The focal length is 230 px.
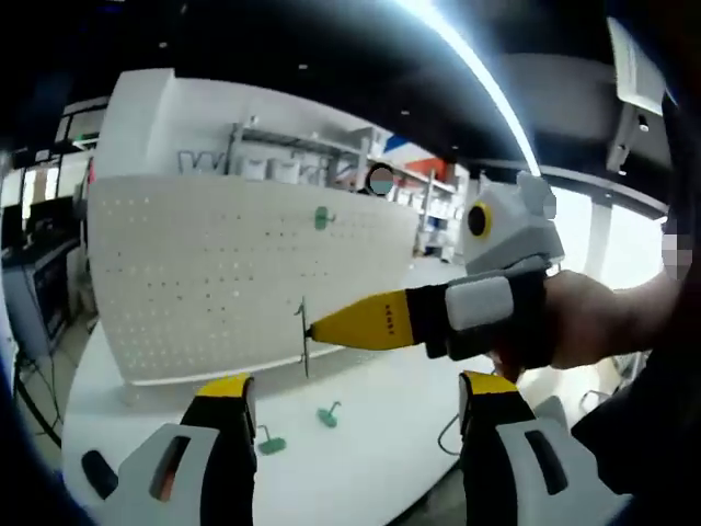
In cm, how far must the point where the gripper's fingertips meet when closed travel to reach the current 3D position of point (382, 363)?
44.6

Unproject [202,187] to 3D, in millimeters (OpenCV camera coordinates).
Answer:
(-225, -118, 278)

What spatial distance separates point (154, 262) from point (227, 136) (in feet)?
8.82

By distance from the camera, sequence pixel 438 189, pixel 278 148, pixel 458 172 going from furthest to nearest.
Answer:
1. pixel 458 172
2. pixel 438 189
3. pixel 278 148

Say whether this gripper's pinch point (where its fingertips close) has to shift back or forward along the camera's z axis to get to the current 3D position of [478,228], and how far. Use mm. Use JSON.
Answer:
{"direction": "forward", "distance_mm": 26}

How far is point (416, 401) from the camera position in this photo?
403 millimetres

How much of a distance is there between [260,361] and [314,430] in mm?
187

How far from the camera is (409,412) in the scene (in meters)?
0.37

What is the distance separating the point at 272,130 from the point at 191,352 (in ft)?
7.42

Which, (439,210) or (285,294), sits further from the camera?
(439,210)

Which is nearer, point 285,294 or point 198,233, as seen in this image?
point 198,233

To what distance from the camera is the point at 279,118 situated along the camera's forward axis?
7.946 feet

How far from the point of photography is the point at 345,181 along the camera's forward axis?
9.914 ft

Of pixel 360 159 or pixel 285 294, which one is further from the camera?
pixel 360 159

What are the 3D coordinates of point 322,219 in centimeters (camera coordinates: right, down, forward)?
(-5.8, -8.9, 42.7)

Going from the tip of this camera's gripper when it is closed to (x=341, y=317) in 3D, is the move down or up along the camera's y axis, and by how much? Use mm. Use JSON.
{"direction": "up", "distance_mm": 28}

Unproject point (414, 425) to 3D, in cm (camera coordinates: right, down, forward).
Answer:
(10.9, 28.4, 33.9)

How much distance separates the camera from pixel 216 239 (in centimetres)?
31.6

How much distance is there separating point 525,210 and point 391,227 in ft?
1.43

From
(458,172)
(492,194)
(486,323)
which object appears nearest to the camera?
(486,323)

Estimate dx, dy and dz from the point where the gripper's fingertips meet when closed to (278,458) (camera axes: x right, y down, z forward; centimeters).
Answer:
(-10.6, 22.6, 11.6)

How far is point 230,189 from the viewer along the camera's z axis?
0.31 metres

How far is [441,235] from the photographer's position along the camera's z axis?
4.34m

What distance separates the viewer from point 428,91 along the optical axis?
226.4cm

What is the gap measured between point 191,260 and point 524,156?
5.20 metres

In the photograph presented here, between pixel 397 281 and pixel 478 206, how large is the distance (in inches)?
19.23

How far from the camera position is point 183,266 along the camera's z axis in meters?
0.29
